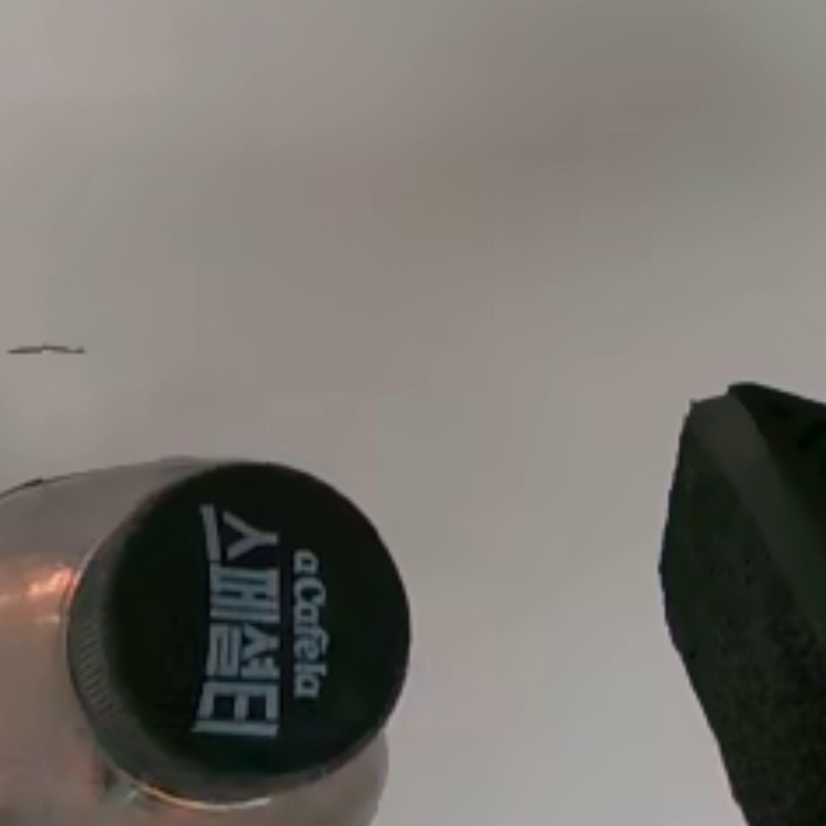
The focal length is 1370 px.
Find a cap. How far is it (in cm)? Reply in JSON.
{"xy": [239, 642], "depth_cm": 15.0}
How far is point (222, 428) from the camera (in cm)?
34.7
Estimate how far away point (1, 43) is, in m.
0.368
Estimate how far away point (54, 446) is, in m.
0.332
